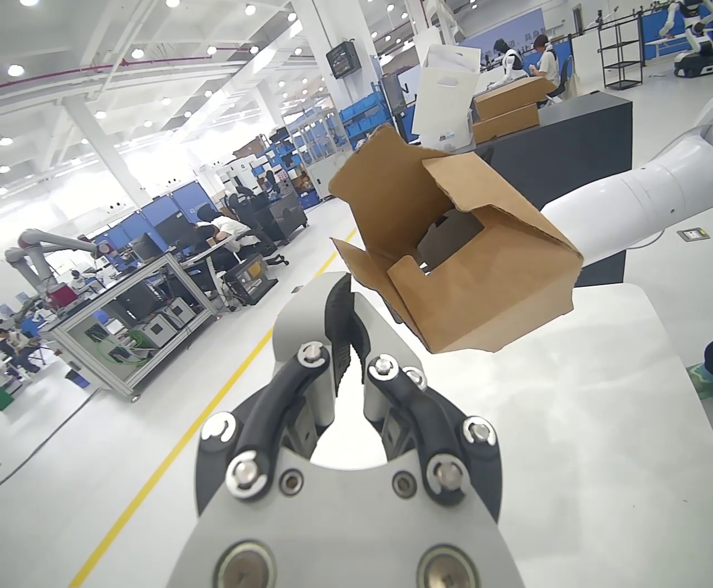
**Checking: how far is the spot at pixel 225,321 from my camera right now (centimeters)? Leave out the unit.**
298.7

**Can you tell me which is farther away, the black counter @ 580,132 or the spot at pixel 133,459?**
spot at pixel 133,459

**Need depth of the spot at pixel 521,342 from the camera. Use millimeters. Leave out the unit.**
499

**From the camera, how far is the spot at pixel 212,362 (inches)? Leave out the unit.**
92.7

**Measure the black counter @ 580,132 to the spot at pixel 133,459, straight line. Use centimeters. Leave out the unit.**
289.9

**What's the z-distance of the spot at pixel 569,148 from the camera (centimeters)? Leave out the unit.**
80.9

